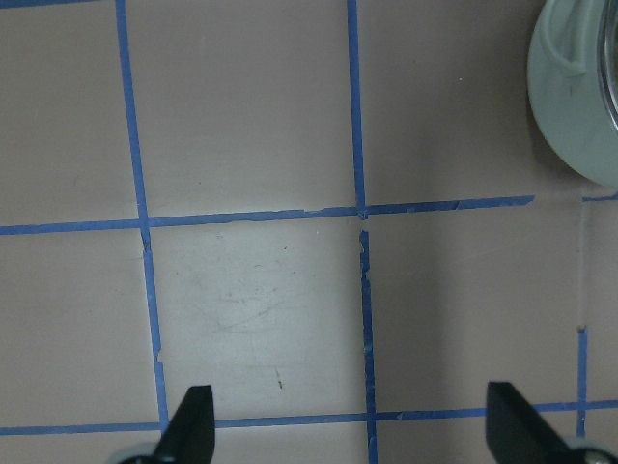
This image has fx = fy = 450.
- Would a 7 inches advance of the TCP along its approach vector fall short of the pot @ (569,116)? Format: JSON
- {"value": true}
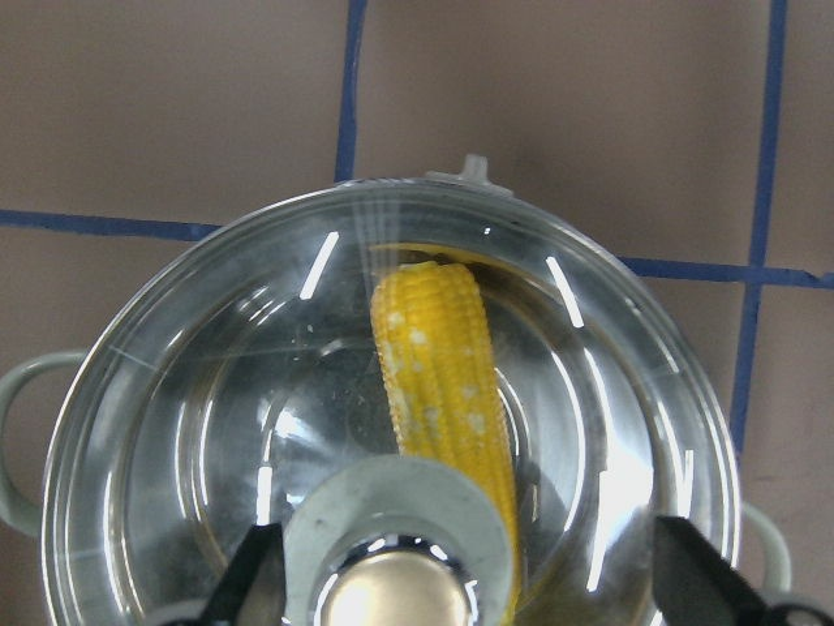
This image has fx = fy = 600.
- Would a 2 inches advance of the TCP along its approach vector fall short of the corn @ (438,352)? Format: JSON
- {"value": true}
